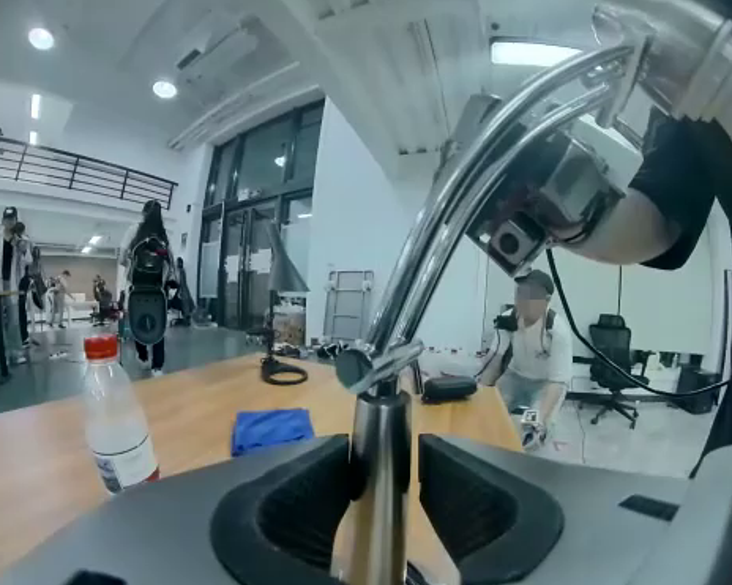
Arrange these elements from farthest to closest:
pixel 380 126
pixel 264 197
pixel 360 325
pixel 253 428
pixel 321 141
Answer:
pixel 264 197 → pixel 321 141 → pixel 360 325 → pixel 380 126 → pixel 253 428

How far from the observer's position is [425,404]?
0.570 m

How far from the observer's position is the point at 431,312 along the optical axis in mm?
2751

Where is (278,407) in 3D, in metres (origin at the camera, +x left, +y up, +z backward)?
(0.214, -0.272, -0.515)

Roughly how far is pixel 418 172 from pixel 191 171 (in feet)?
18.244

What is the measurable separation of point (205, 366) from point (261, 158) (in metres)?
5.131

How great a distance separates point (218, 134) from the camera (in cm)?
471.4

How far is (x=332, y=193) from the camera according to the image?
3.333m

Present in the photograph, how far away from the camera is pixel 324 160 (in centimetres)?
342.5

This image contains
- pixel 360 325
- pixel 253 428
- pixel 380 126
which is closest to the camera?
pixel 253 428

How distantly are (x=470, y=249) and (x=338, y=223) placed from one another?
1.774 metres

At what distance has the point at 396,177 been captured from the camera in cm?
299.5

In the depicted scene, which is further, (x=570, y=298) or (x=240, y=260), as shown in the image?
(x=240, y=260)

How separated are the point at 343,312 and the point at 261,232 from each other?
98.30 inches

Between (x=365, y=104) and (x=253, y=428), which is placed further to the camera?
(x=365, y=104)

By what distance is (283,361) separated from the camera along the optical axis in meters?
0.879

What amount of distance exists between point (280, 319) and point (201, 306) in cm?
292.4

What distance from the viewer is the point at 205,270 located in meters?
4.916

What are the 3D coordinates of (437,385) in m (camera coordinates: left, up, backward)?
(-0.189, -0.244, -0.577)

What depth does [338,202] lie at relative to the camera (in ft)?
10.783

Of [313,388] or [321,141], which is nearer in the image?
[313,388]

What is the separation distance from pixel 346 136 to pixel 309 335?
298.4cm

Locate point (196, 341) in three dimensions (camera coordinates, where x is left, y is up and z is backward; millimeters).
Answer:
(2751, -723, -3375)
